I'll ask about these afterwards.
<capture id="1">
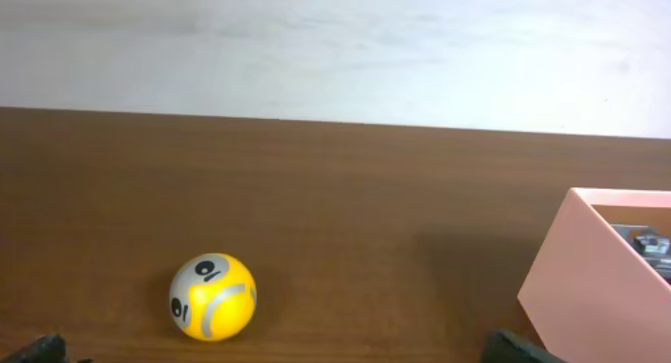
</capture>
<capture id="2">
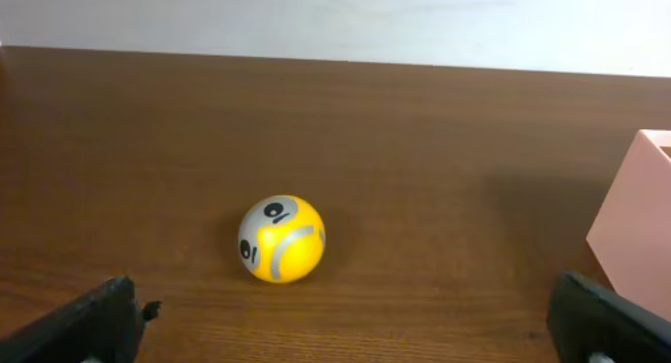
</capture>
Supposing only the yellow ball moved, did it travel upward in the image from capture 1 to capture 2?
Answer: Yes
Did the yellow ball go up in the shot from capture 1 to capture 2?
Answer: Yes
